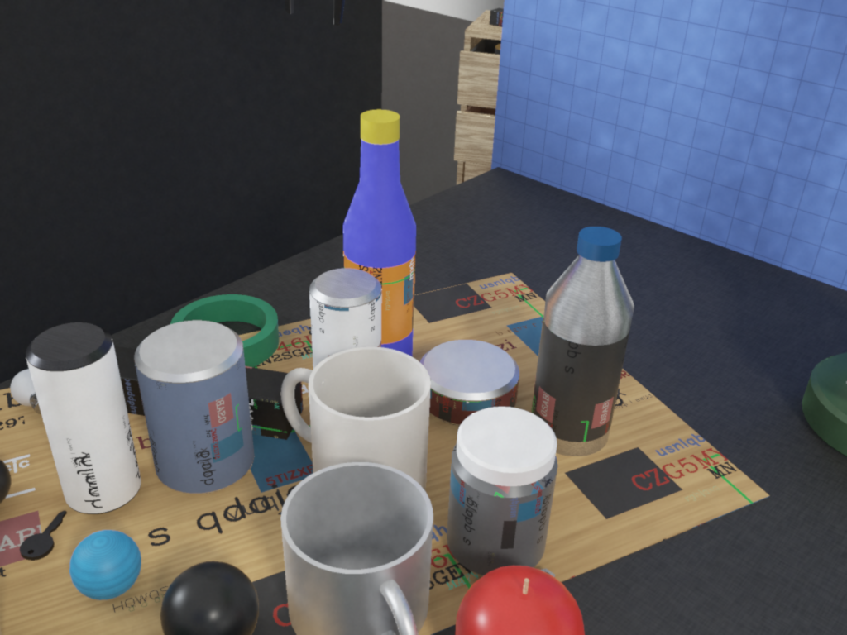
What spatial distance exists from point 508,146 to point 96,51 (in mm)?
527

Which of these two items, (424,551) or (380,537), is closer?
(424,551)

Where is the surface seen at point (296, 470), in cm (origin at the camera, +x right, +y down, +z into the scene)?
(-9.7, 11.7, 64.2)

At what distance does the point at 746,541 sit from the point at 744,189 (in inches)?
18.70

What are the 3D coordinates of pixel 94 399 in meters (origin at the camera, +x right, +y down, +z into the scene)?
(-0.214, 0.054, 0.545)

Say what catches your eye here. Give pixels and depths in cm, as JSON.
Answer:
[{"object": "can", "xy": [196, 405], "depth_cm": 56.9}]

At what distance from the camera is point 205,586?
0.478 meters

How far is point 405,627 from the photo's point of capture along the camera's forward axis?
0.451m

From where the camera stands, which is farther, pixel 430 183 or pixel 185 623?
pixel 430 183

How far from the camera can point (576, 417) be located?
643 mm

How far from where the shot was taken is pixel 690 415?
0.715 meters

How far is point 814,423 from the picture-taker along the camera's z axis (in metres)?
0.696

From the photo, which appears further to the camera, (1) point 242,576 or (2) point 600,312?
(2) point 600,312

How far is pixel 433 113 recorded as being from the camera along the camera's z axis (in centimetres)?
419.2

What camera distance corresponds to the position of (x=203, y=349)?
583mm

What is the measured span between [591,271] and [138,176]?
2.152 ft

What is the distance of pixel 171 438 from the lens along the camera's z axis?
0.585 metres

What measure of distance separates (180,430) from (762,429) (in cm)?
46.8
